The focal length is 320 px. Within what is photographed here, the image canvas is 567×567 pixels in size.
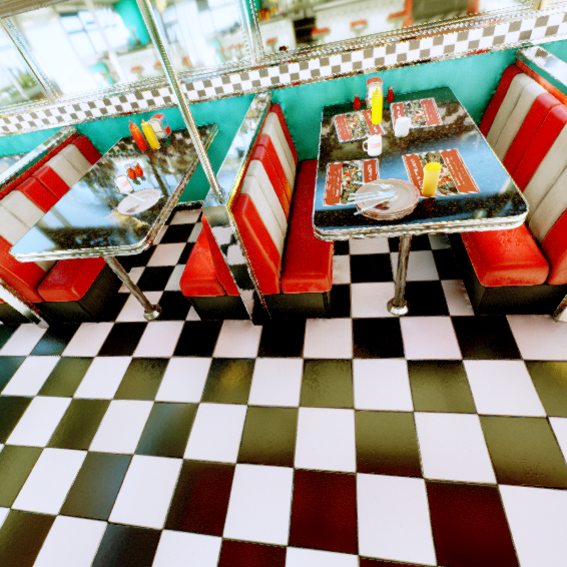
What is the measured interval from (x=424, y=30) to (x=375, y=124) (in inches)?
30.4

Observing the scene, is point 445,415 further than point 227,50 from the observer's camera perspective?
No

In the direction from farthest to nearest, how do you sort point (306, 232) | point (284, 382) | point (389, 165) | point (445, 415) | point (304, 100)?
1. point (304, 100)
2. point (306, 232)
3. point (284, 382)
4. point (389, 165)
5. point (445, 415)

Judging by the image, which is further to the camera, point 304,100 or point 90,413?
point 304,100

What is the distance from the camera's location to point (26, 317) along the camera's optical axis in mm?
2769

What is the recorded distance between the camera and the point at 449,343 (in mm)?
2072

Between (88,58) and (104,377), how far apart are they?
8.76ft

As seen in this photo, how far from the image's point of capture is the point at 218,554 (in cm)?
158

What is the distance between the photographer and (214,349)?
7.85 ft

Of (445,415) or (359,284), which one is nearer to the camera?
(445,415)

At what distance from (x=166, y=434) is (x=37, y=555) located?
0.82 metres

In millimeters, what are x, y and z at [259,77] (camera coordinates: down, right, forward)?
(-1716, -195, 2662)

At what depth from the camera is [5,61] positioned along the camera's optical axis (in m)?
2.84

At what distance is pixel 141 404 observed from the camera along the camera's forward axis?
220cm

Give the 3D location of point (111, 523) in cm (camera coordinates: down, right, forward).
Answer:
(130, -93, 176)

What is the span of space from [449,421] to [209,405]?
1.44 meters

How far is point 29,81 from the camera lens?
9.66 ft

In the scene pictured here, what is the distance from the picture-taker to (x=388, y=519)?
154 centimetres

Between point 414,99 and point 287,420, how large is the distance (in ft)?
8.36

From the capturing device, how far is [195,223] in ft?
11.7

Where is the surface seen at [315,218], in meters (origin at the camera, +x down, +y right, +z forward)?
(-0.35, 0.17, 1.72)

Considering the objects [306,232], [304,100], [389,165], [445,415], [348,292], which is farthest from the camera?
[304,100]

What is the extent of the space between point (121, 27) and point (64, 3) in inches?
16.9
